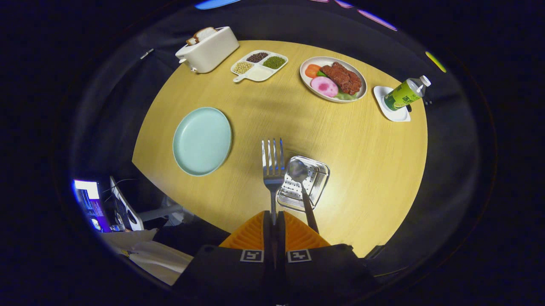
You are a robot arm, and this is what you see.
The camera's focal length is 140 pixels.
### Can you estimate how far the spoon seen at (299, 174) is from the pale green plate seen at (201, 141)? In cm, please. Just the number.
28

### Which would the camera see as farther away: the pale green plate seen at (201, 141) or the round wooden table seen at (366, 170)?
pale green plate

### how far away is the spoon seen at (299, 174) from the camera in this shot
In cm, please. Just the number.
29

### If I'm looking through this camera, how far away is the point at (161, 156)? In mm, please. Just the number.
375

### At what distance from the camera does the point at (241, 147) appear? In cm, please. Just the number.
34

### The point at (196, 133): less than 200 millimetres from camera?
nope

